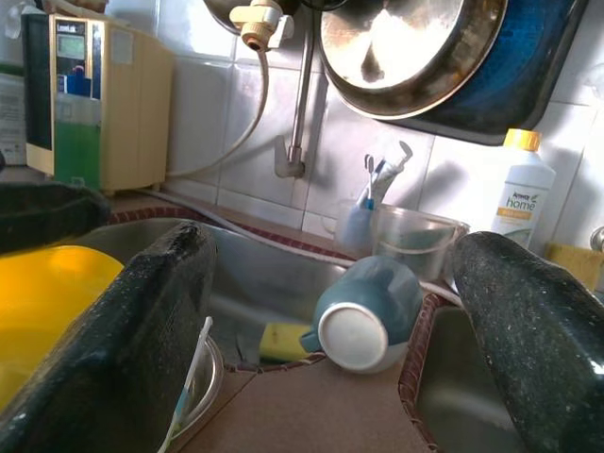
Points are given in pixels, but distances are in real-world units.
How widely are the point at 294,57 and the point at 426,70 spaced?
0.804ft

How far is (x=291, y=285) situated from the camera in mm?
619

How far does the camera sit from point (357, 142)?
0.63 metres

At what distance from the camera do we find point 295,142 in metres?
0.64

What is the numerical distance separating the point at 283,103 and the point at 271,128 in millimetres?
50

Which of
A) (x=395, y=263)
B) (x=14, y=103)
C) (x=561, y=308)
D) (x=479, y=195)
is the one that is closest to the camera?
(x=561, y=308)

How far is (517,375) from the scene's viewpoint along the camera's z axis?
0.07 m

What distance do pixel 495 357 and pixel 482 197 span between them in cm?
45.0

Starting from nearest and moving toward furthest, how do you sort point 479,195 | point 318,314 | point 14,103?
point 318,314, point 479,195, point 14,103

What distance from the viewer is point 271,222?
710 millimetres

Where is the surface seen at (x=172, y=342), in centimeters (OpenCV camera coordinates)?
(-2.5, 2.3, 7.1)

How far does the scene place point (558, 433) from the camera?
2.52 inches

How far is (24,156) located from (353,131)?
0.67 metres

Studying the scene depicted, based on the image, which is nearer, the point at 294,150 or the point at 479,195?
the point at 479,195

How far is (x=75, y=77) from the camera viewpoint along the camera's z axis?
52.9 cm

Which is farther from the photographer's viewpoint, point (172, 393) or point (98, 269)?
point (98, 269)

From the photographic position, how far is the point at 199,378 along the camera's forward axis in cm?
22.0

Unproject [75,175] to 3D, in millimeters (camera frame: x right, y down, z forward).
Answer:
(-331, -66, 547)

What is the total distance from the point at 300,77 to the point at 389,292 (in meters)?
0.43

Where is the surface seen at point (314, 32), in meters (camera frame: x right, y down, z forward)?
(0.018, -0.299, 0.601)

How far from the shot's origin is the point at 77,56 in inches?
23.88

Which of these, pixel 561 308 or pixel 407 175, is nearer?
pixel 561 308

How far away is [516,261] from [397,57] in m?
0.49
